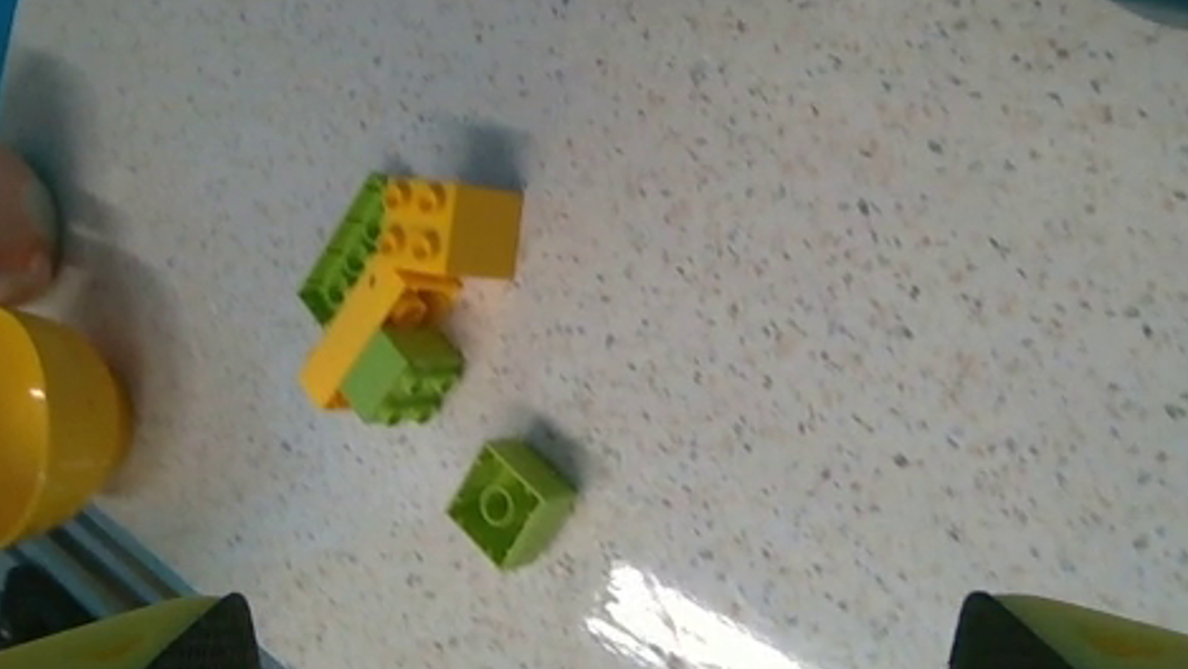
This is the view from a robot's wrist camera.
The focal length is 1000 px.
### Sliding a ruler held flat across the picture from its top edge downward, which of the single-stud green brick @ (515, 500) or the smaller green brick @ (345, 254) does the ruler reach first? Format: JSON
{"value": "the smaller green brick"}

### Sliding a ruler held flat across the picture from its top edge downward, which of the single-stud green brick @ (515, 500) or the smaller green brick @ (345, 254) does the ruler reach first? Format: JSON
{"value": "the smaller green brick"}

